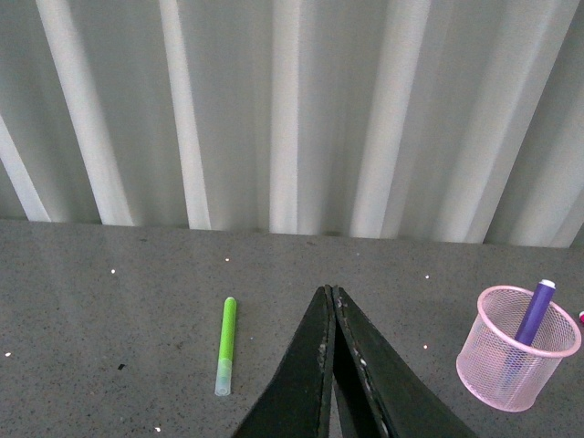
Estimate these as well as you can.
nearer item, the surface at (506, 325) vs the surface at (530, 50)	surface at (506, 325)
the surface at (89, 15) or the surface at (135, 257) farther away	surface at (135, 257)
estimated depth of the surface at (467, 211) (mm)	617
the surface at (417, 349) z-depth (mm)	440
